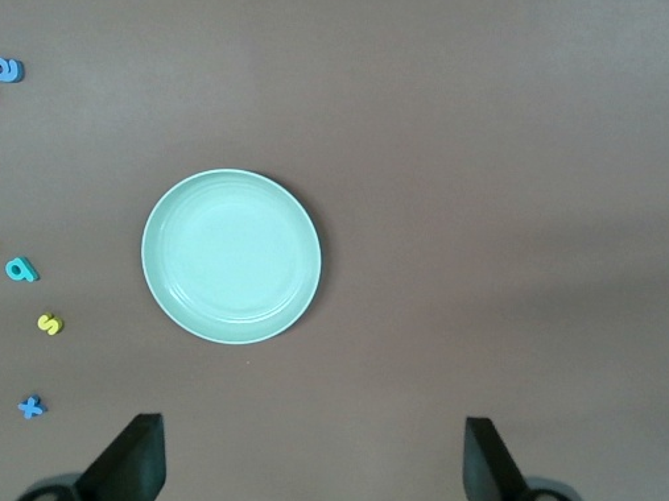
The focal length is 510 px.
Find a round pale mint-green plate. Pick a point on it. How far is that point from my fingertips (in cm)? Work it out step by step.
Where the fingertips would meet: pixel (319, 429), depth ≈ 16.4 cm
Round pale mint-green plate: pixel (231, 248), depth ≈ 57.8 cm
Forward = object depth - fingertip depth = 57.8 - 16.4 = 41.4 cm
Right of the fingertips ≈ -12.7 cm
Down from the fingertips ≈ -5.4 cm
Total distance = sqrt(forward^2 + right^2 + down^2) = sqrt(41.4^2 + (-12.7)^2 + (-5.4)^2) = 43.6 cm
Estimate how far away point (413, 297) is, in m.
0.59
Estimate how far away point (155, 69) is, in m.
0.54
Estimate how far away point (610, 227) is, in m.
0.57
